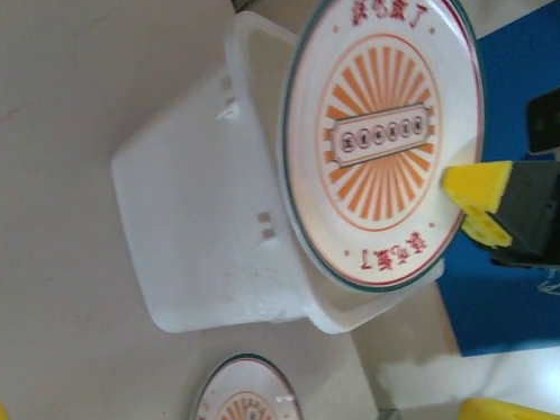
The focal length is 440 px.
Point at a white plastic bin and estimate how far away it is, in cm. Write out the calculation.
Location: (219, 259)
Edges: (174, 100), (322, 330)
Span in the image = sqrt((322 - 174)^2 + (330 - 100)^2) = 274 px
Actual span ≈ 20.0 cm
Distance = focal length * actual span / span in the image = 440 * 20.0 / 274 = 32.1 cm
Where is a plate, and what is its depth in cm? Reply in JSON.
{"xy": [382, 112], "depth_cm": 26.0}
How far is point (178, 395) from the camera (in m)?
0.398
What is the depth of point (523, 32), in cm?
54.2
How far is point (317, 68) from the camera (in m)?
0.221
